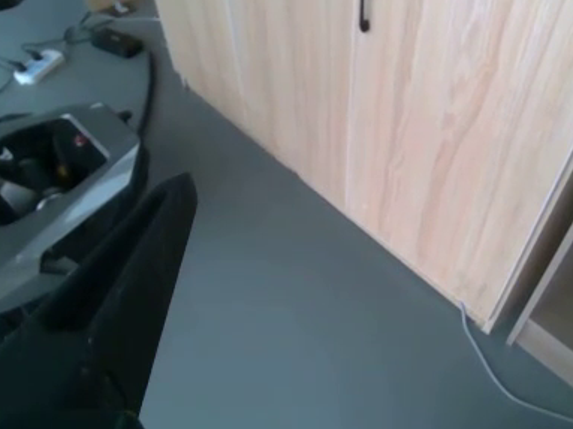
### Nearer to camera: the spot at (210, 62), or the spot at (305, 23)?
The spot at (305, 23)

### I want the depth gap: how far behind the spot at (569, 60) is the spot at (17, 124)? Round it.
61 cm

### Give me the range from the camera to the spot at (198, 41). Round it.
121 cm

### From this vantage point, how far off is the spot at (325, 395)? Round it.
92 cm

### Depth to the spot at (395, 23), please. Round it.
72 cm

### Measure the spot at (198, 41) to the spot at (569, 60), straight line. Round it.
89 cm

